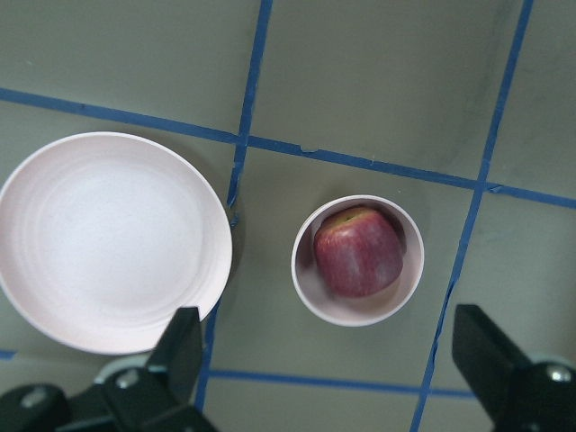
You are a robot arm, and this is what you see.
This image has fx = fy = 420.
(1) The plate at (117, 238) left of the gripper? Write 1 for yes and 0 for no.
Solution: 1
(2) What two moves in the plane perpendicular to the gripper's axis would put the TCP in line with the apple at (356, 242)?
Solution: Right: 3.5 centimetres, down: 2.4 centimetres
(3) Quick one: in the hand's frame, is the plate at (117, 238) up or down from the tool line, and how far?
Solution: Down: 2.8 centimetres
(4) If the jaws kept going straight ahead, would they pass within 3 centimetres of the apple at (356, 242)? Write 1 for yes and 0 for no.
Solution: 0
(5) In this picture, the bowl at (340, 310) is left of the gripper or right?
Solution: Right
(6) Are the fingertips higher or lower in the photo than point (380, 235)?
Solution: Lower
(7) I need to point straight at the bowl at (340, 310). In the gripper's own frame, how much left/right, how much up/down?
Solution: Right: 2.5 centimetres, down: 9.6 centimetres
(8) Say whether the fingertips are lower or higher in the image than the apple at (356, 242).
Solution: Lower
